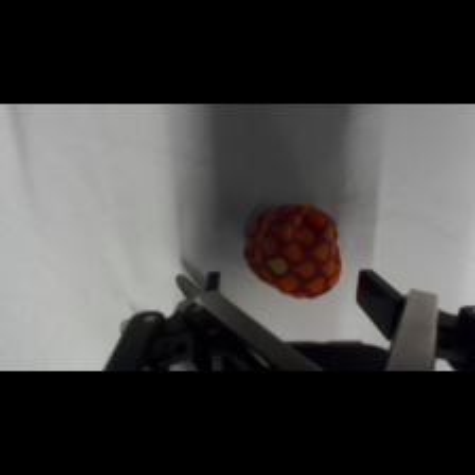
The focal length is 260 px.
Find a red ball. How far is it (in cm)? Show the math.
Pixel: (293, 251)
Edge pixels: (244, 252), (338, 252)
Apparent span = 338 − 244 = 94 px
Actual span ≈ 6.1 cm
Distance = focal length × actual span ÷ apparent span = 260 × 6.1 ÷ 94 = 16.9 cm
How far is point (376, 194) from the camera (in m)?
0.200
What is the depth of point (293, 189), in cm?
19.8
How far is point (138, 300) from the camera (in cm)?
21.5
